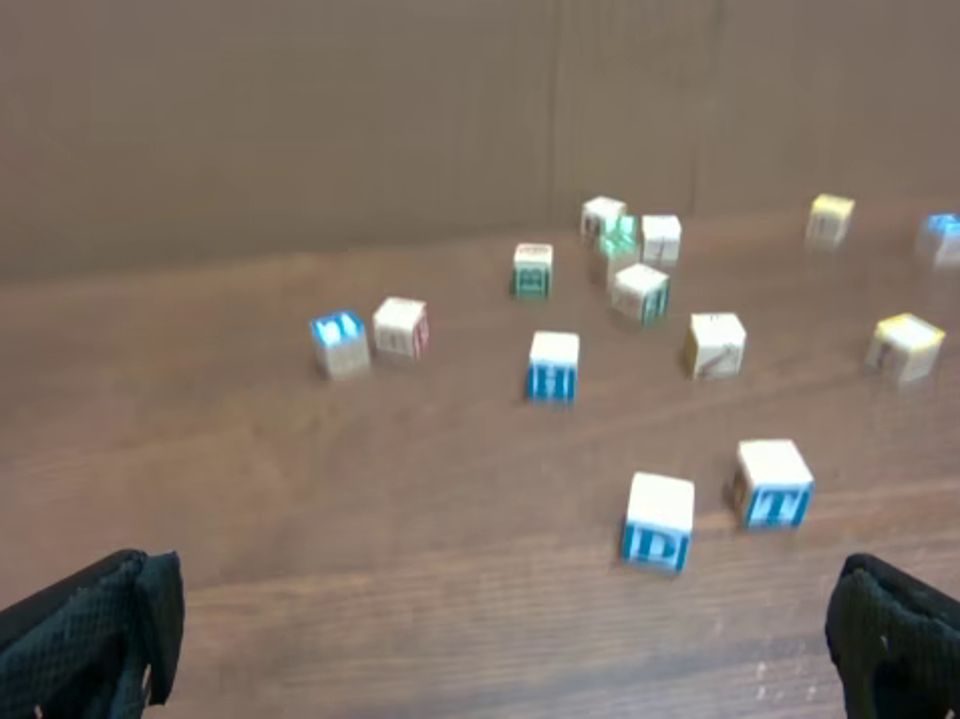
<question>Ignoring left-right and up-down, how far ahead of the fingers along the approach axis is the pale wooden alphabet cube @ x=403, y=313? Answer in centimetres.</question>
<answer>About 36.3cm.</answer>
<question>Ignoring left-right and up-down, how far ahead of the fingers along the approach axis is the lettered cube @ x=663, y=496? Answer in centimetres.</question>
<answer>About 18.1cm.</answer>
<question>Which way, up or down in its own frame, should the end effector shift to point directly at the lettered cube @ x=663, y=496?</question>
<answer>Down.</answer>
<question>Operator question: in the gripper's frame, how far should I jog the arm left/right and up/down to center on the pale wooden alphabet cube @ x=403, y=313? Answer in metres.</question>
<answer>Left by 0.054m, then down by 0.105m.</answer>
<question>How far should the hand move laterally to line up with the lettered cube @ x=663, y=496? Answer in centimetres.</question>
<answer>Right by 8.8cm.</answer>
